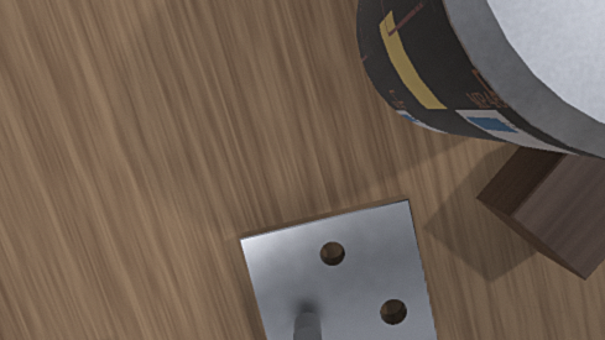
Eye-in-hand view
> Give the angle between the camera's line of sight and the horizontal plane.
83 degrees
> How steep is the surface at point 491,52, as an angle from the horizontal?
45 degrees
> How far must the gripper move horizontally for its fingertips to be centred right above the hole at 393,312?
1.3 cm
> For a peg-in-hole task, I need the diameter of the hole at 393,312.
1.0 cm
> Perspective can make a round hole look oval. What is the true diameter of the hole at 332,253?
0.9 cm
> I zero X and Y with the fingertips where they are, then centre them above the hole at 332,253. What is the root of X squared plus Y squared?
1.9 cm
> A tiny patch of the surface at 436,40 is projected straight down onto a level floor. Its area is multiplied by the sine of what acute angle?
0 degrees
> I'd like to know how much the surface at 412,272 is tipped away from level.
0 degrees
